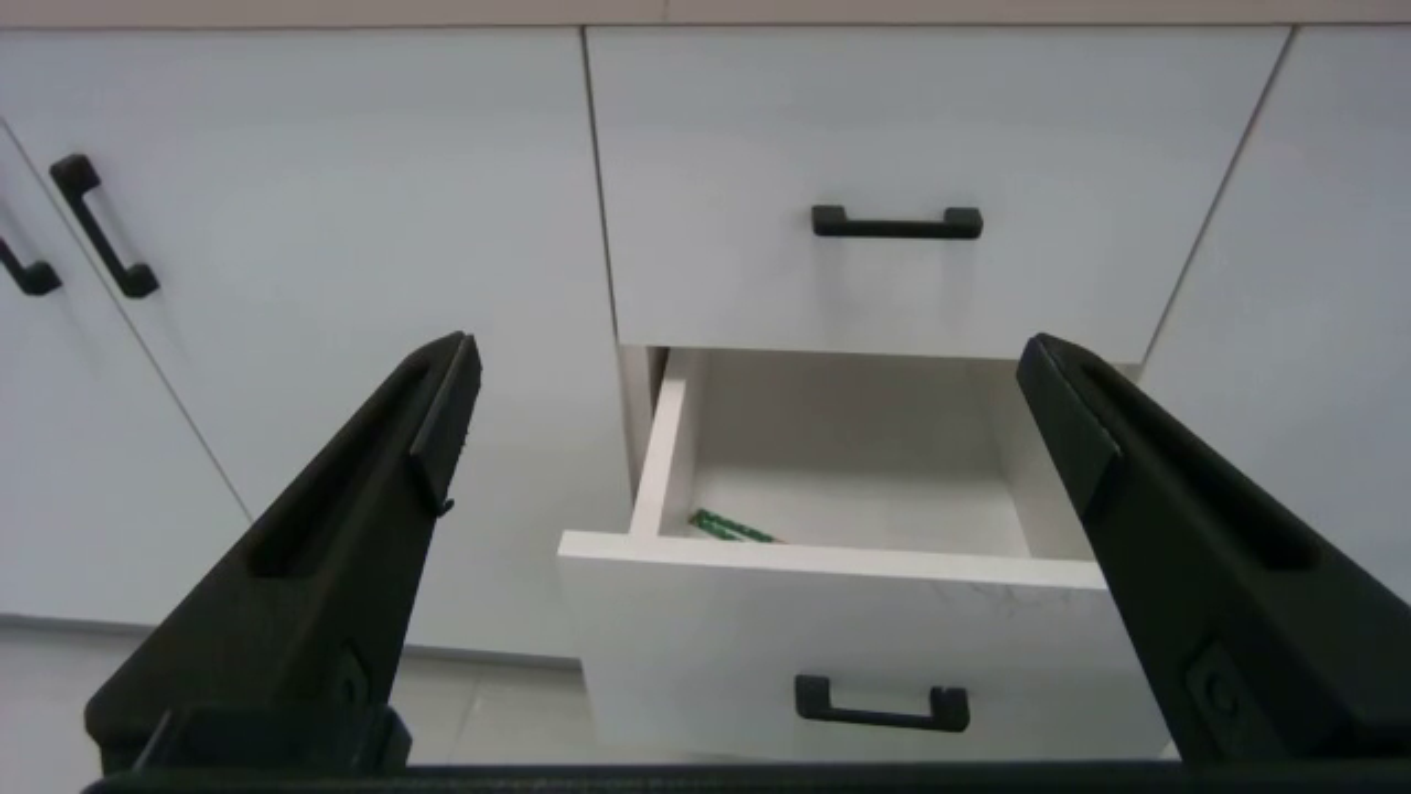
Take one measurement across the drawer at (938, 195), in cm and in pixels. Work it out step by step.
Physical size ≈ 37.3 cm
Opposite edges: (605, 195), (1213, 195)
Size in the image = 1213 − 605 = 608 px
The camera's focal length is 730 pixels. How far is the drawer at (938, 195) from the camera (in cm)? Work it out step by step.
Distance from the camera = focal length × physical size ÷ size in the image = 730 × 37.3 ÷ 608 = 44.8 cm
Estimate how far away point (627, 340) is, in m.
0.537
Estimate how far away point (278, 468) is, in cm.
65.0
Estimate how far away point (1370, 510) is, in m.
0.595
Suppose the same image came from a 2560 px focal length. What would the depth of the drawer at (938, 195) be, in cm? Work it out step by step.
Distance from the camera = focal length × physical size ÷ size in the image = 2560 × 37.3 ÷ 608 = 157.1 cm
